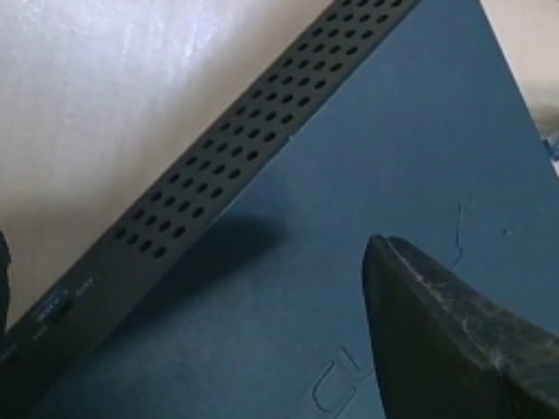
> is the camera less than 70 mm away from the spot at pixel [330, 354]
No
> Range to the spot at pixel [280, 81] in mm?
171 mm
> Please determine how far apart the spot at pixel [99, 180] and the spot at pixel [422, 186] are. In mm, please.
65 mm
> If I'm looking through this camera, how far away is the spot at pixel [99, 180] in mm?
159 mm
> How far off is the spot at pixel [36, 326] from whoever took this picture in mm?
151 mm
